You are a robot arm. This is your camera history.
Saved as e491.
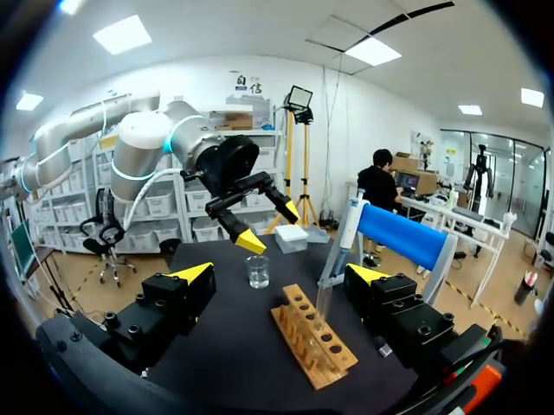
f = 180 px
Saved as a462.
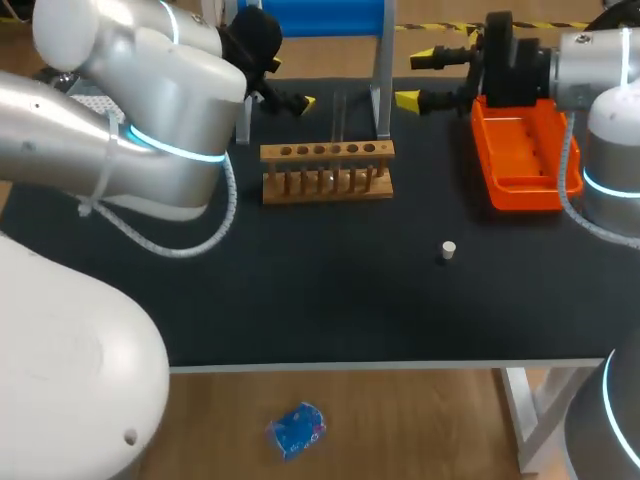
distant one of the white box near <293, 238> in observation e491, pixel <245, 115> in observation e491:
pixel <245, 115> in observation e491
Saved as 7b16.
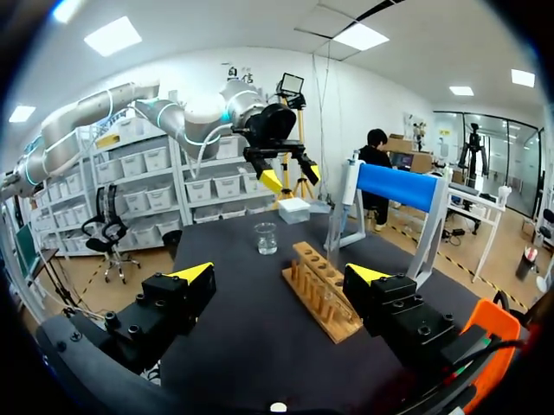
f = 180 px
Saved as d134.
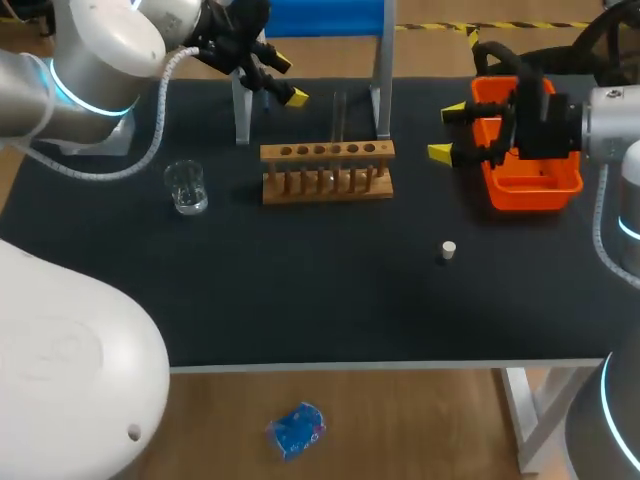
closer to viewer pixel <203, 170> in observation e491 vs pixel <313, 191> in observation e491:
pixel <203, 170> in observation e491
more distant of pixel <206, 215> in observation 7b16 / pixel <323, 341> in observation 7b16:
pixel <206, 215> in observation 7b16
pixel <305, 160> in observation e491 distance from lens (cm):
215
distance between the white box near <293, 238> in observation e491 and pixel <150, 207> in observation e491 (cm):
170
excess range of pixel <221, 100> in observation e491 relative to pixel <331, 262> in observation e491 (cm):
156
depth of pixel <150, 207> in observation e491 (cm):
158
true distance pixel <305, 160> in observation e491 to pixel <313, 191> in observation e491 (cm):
72
